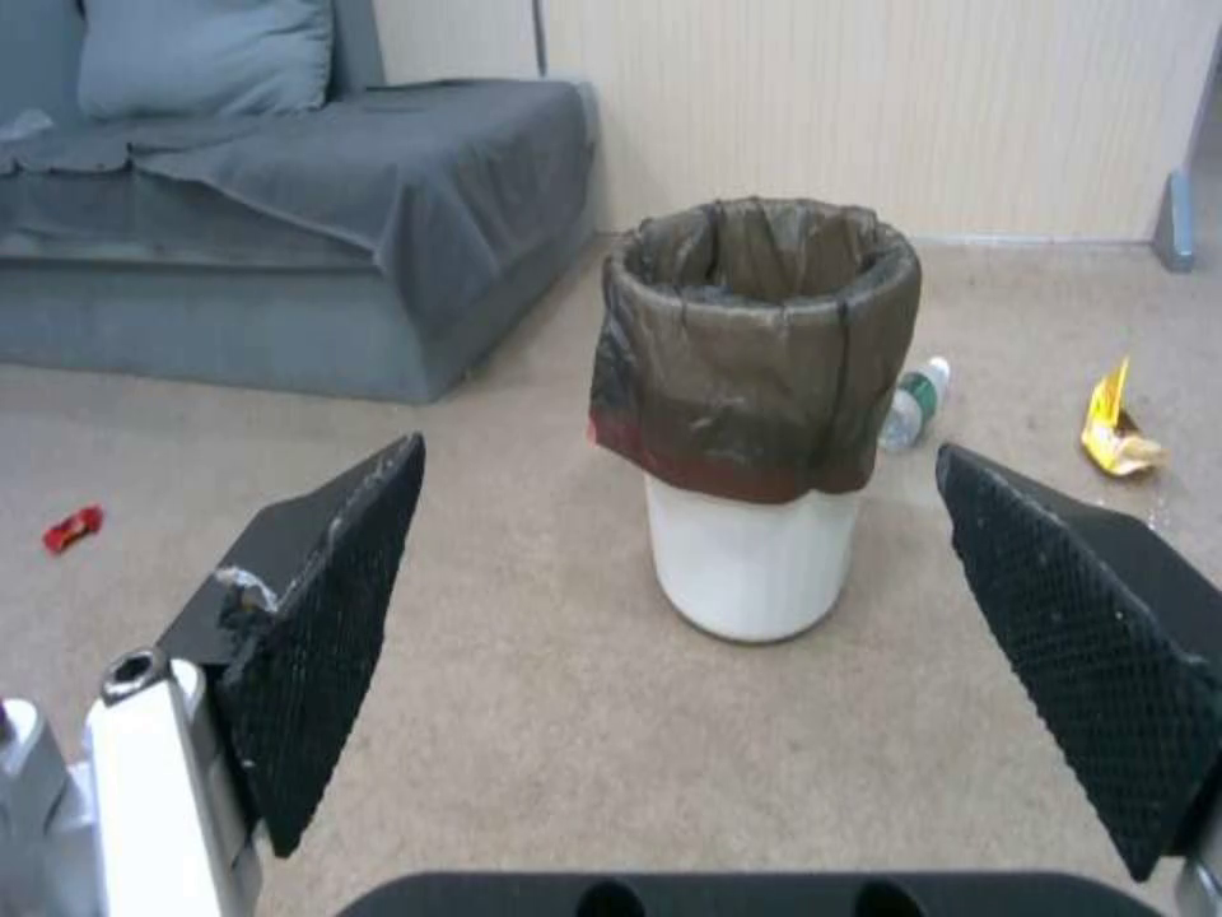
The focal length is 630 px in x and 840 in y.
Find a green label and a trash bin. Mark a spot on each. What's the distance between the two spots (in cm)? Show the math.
Green label: at (923, 383), depth ≈ 79.5 cm
Trash bin: at (761, 316), depth ≈ 43.4 cm
Offset across the image ≈ 29.8 cm
Depth offset = 79.5 - 43.4 = 36.1 cm
Total distance = sqrt(offset across the image^2 + depth offset^2) = sqrt(29.8^2 + 36.1^2) = 46.8 cm
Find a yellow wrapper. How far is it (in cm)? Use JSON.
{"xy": [1114, 441], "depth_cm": 73.0}
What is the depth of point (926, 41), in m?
1.249
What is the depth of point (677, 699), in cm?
54.2
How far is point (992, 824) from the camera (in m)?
0.437
